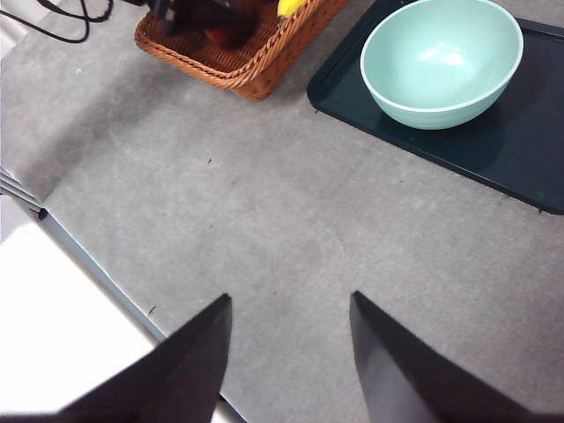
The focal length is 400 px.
**Question:** Please report the distance between the lens and pixel 291,104. A rough figure will do.
**Answer:** Depth: 42 cm.

**Question:** Pixel 440,361 or pixel 524,278: which one is nearer the camera?
**Answer:** It looks like pixel 440,361 is nearer.

**Question:** depth from camera for pixel 490,160
A rough figure will do.
**Answer:** Approximately 32 cm.

